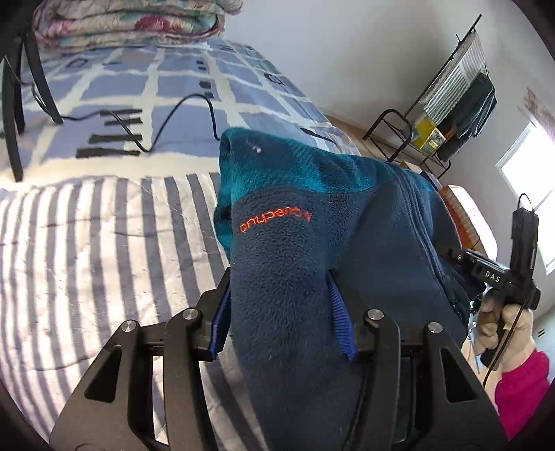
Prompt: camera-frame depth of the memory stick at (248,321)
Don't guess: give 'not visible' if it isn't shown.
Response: not visible

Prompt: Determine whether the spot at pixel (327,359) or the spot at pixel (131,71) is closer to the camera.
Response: the spot at pixel (327,359)

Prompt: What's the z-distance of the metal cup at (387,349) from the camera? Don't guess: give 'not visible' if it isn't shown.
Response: not visible

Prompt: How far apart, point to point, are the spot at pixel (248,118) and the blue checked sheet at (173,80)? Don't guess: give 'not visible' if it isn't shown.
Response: about 199 mm

